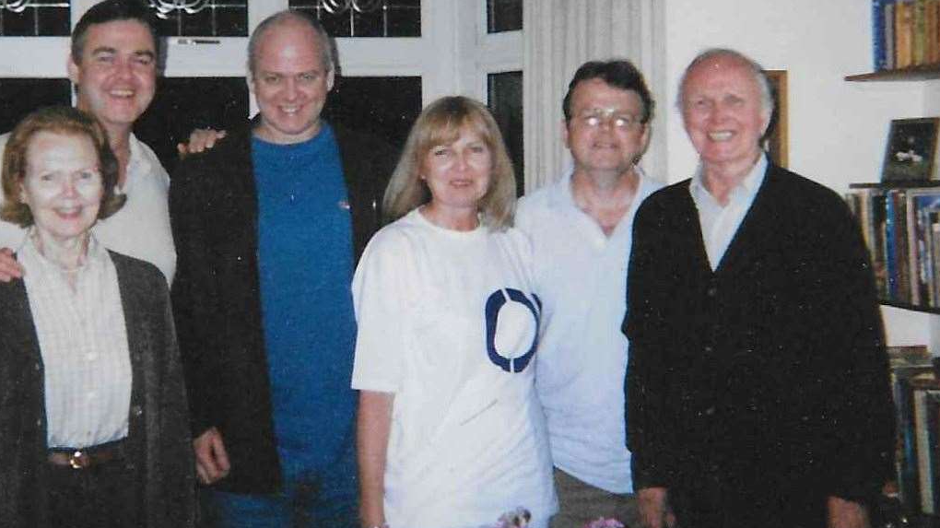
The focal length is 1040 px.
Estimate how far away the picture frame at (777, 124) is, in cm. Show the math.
Edges: (777, 70), (778, 164)
Real size ≈ 29.5 cm
Apparent size = sqrt((778 - 777)^2 + (164 - 70)^2) = 94 px
Depth = focal length * real size / apparent size = 1040 * 29.5 / 94 = 326.4 cm
